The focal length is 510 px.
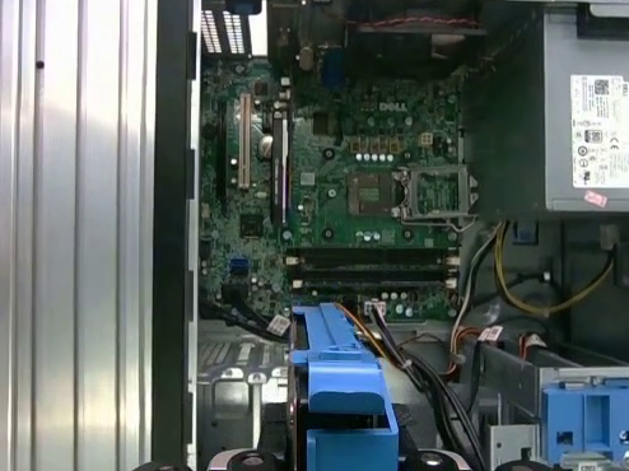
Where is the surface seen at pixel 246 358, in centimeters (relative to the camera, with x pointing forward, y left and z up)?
(37.7, 5.1, -9.2)

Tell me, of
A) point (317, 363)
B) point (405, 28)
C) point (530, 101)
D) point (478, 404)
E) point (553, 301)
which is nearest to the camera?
point (317, 363)

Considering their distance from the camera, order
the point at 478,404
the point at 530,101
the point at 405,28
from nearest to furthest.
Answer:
the point at 405,28 < the point at 530,101 < the point at 478,404

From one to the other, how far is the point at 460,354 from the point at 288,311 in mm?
160

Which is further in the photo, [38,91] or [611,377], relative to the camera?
[38,91]

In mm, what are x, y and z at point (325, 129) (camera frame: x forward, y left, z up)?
(476, -10, 100)

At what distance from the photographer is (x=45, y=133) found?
47.4 cm

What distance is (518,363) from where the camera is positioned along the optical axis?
1.160ft

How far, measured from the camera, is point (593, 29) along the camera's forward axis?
345 millimetres

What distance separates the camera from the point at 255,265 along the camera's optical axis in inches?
18.35

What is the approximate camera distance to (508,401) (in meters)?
0.379

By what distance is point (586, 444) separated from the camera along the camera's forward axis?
33.1 cm

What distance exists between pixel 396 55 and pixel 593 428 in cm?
29.3

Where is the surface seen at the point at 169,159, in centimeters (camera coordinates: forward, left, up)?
(30.9, 8.9, 4.7)

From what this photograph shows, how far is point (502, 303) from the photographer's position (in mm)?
488

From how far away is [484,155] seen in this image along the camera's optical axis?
1.461ft

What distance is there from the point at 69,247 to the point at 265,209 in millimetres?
191

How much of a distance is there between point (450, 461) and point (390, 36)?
0.979 ft

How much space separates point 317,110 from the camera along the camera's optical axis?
1.564 ft

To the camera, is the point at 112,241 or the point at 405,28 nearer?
the point at 405,28

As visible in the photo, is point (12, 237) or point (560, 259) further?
point (560, 259)

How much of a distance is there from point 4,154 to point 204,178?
19.6 centimetres
